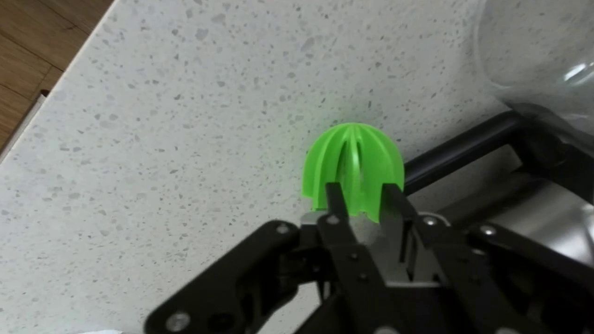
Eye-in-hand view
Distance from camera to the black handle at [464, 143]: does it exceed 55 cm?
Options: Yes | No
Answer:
No
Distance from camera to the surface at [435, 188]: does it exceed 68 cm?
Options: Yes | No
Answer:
No
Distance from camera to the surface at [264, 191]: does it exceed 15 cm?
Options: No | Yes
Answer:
Yes
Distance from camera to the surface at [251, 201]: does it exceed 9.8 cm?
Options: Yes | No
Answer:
Yes
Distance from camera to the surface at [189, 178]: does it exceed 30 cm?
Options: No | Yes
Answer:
No
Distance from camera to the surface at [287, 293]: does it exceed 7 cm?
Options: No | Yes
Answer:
Yes
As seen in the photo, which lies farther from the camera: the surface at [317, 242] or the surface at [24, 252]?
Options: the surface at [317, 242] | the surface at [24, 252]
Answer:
the surface at [24, 252]
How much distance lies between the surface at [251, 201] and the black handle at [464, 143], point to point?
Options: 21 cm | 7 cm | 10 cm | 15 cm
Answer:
15 cm
